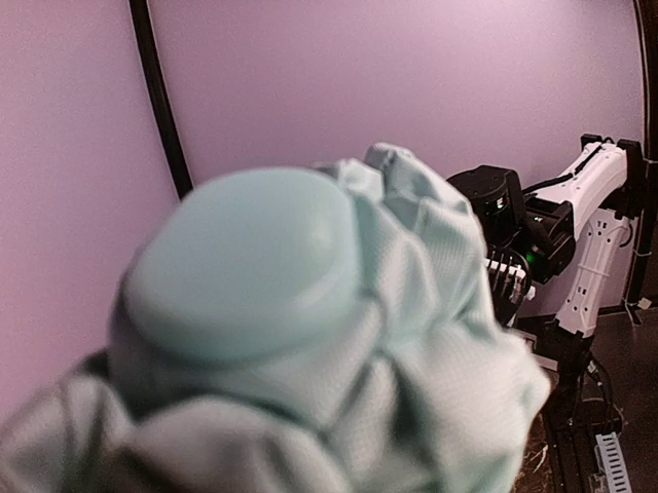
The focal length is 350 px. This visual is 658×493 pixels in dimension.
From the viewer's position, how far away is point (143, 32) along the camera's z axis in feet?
2.027

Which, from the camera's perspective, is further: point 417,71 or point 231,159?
point 231,159

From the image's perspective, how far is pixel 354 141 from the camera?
0.657 m

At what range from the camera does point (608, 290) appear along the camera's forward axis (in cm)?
62.4

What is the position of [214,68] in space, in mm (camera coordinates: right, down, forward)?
(-223, -378, 653)

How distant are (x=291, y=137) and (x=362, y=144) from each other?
5.67 inches

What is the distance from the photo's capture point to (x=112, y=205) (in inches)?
23.54

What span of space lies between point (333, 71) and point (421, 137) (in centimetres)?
20.5

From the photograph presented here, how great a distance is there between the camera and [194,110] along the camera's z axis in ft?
2.331

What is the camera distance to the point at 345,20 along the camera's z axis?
550 mm

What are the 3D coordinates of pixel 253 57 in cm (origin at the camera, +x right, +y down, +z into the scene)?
(-13.4, -38.1, 62.4)

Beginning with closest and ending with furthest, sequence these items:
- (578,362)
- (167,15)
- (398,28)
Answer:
(578,362), (398,28), (167,15)

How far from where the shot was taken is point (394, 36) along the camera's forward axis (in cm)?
54.4

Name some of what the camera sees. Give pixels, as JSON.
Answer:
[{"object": "canopy", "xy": [339, 339]}]

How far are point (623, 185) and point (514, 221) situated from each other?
11.30 inches

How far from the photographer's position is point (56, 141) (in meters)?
0.468

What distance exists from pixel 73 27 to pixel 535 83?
0.867 metres

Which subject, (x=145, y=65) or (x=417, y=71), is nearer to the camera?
(x=417, y=71)
